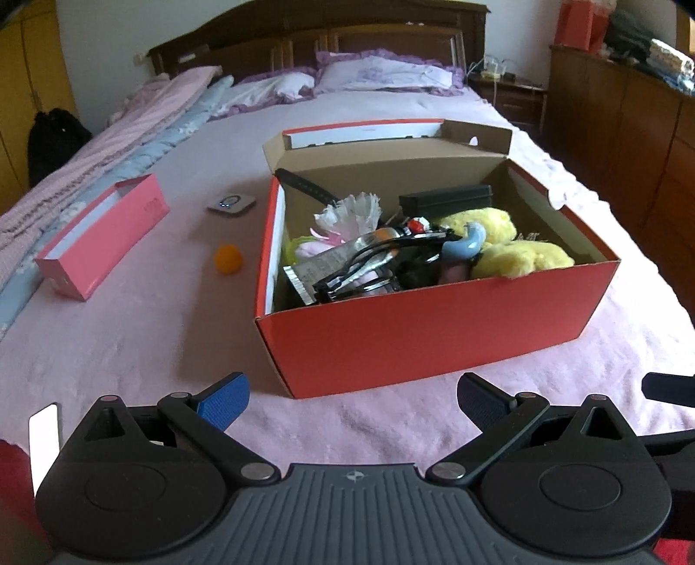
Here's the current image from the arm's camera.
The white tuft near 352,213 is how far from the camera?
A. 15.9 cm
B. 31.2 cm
B

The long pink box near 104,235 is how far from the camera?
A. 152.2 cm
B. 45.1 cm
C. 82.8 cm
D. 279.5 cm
B

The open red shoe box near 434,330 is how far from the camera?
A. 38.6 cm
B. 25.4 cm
B

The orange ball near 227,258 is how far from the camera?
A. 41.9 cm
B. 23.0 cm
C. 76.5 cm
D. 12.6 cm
A

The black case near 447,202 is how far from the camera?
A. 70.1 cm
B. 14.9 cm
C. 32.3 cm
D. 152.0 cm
C

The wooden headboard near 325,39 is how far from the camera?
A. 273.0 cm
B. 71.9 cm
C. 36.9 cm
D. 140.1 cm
D

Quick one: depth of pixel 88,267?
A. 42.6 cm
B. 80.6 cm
A

